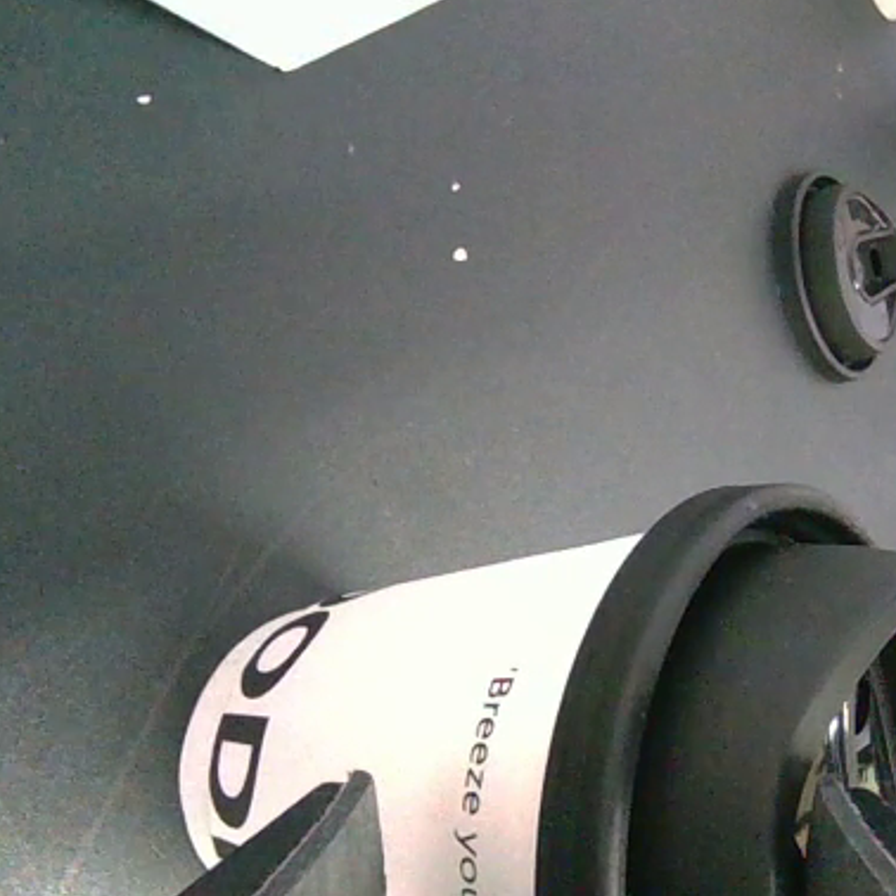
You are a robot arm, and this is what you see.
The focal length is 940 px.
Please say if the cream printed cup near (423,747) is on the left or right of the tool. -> left
